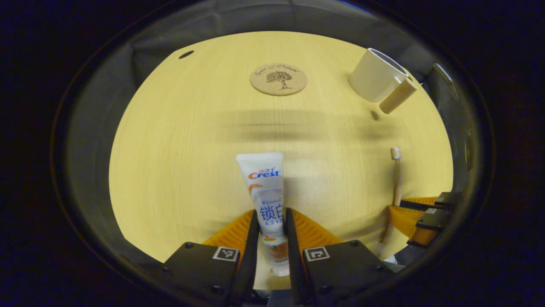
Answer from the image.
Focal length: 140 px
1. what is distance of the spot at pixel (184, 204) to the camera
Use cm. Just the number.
14
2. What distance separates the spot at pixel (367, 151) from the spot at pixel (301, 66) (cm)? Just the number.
20
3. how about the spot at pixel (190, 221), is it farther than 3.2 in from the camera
Yes
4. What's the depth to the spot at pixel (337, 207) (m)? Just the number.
0.14
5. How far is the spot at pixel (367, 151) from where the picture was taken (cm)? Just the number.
16
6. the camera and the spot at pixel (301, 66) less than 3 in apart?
No
